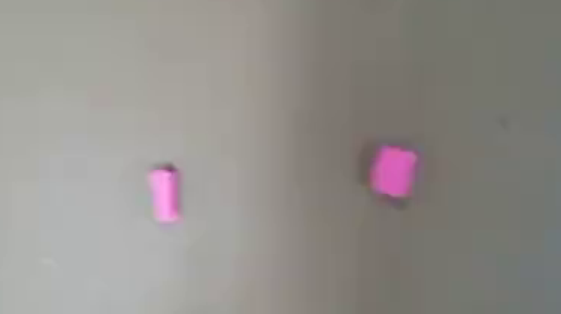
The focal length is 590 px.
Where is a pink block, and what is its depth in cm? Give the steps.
Location: (393, 167)
Opposite edges: (388, 196), (398, 147)
Span in pixels = √((398 - 388)² + (196 - 147)²) = 50 px
Real span ≈ 3.5 cm
Distance = focal length × real span / span in pixels = 590 × 3.5 / 50 = 41.3 cm
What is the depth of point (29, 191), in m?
0.443
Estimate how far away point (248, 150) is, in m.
0.426
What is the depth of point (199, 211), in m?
0.436
